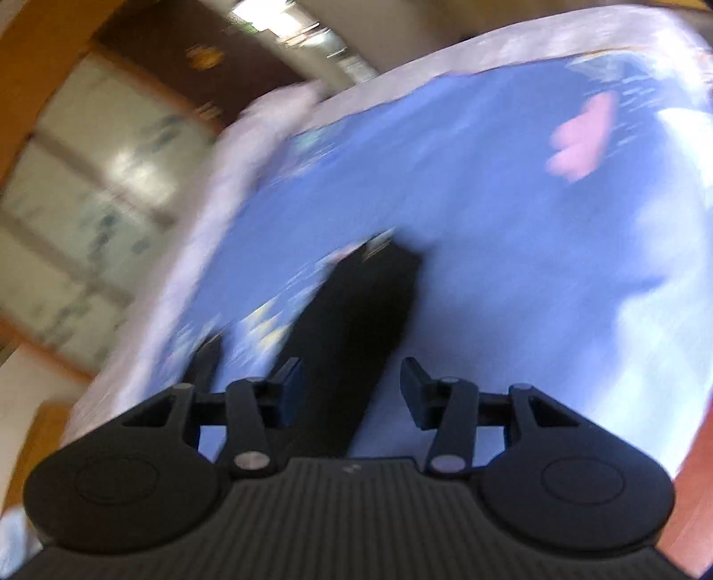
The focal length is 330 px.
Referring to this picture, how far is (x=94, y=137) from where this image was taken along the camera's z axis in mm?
1599

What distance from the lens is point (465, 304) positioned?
0.714 ft

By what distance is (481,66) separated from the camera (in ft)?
1.091

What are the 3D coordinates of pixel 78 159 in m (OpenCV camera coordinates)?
(-1.845, -0.874, 1.585)

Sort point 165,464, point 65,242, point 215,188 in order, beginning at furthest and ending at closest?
point 65,242 → point 215,188 → point 165,464

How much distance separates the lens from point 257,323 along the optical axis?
456 millimetres

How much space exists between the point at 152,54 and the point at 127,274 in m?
1.660

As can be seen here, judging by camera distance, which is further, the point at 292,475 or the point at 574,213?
the point at 574,213

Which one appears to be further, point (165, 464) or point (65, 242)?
point (65, 242)

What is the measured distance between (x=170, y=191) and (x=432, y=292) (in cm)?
227.5

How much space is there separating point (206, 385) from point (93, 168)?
216.7 centimetres

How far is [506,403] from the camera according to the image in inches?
3.32

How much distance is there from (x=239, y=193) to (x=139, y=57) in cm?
197.7

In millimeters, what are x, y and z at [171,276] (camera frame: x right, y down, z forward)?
(-513, -31, 871)

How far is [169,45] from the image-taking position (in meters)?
1.738

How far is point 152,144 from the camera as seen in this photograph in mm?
1830

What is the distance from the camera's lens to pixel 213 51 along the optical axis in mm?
1945

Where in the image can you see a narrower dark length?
(357,321)
